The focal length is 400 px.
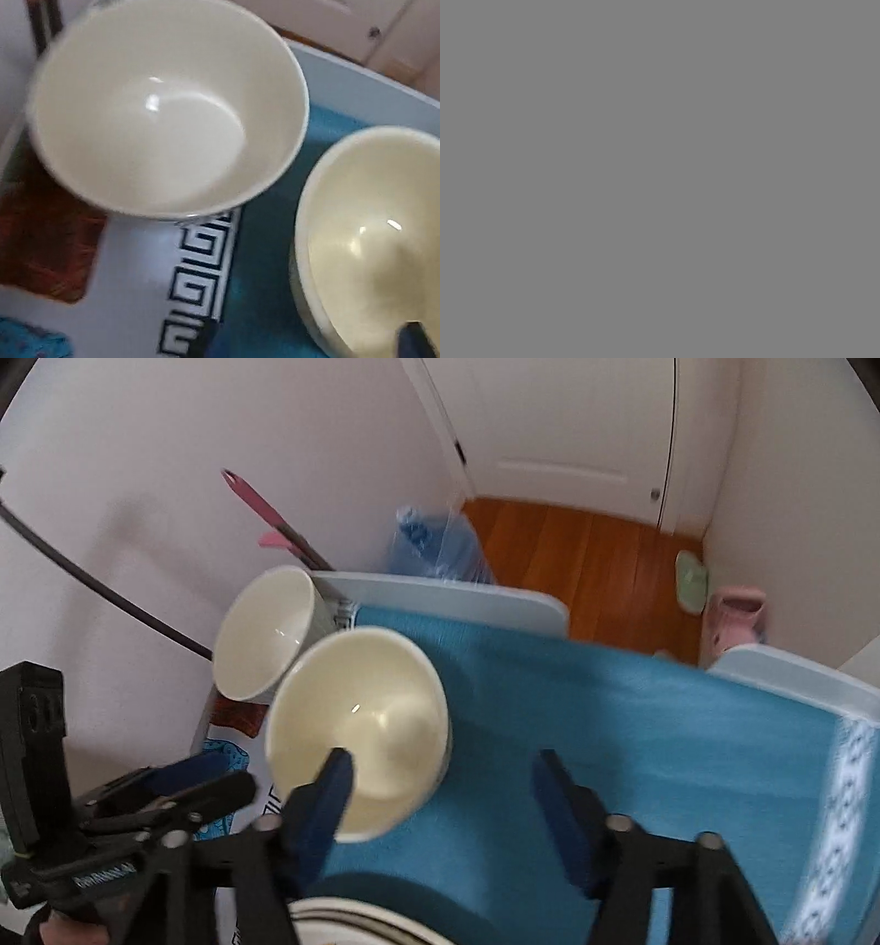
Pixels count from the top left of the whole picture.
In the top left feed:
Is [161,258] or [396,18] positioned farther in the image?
[396,18]

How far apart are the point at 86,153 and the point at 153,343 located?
0.086m

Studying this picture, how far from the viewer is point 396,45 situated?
3.785 ft

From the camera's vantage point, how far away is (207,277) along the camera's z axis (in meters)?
0.180

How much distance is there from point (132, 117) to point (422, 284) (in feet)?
0.538

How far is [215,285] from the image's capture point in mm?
179

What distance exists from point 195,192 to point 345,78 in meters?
0.111

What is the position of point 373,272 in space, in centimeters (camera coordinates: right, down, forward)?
(7.3, 4.4, 17.6)

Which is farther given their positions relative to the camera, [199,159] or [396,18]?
[396,18]

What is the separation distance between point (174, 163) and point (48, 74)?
0.233 feet

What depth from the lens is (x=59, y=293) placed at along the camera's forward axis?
16.3cm

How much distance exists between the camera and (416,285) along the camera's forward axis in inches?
6.80

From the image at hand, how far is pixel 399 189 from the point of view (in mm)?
176

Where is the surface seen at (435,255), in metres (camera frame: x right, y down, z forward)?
(0.106, 0.037, 0.173)

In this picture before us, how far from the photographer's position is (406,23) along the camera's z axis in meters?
1.068

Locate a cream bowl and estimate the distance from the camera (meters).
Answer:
(410,255), 0.179 meters

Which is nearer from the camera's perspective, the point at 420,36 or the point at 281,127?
the point at 281,127

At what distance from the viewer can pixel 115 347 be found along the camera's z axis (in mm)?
157
